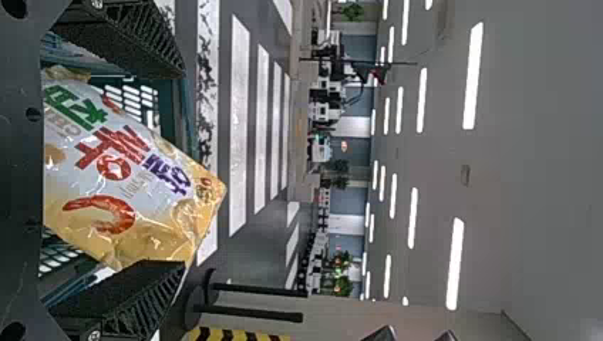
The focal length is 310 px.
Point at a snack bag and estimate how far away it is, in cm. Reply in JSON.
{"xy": [132, 196], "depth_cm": 27.6}
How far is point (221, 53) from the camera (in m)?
2.771
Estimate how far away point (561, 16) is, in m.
2.316
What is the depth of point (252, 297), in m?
3.057
